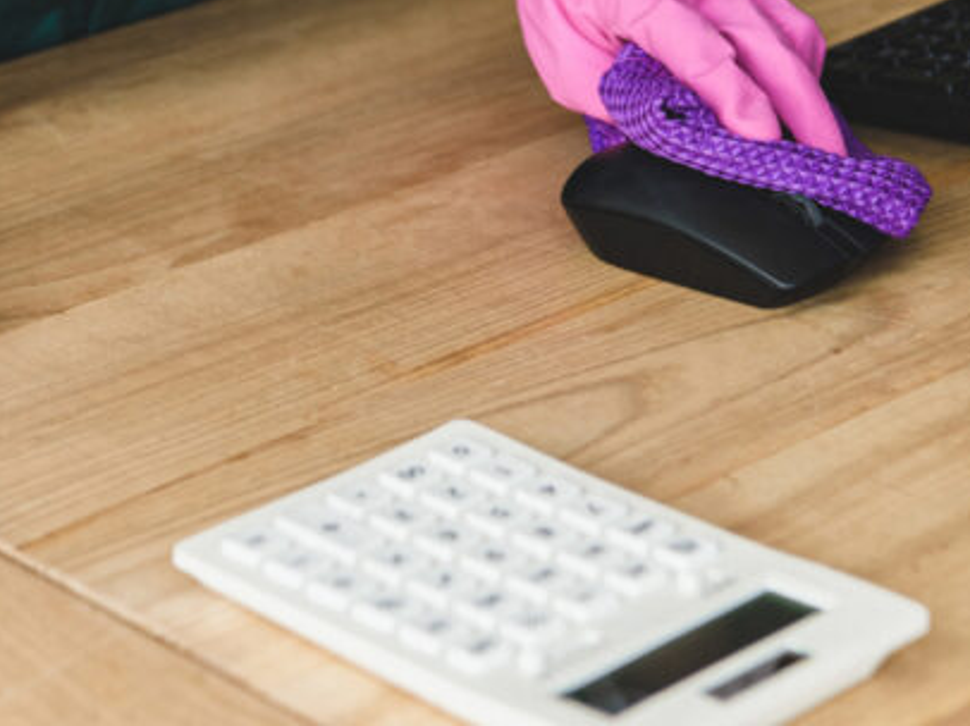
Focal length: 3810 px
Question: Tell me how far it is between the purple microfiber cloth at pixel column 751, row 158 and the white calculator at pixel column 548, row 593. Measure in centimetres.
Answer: 24.0 cm.

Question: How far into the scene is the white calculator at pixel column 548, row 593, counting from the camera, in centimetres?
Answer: 95.7 cm.

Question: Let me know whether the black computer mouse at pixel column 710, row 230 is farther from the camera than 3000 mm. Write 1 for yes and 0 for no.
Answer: 0

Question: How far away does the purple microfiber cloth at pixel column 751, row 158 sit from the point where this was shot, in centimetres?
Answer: 116.5 cm.

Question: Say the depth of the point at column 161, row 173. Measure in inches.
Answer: 50.0 in.

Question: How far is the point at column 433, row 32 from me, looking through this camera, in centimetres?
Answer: 141.8 cm.

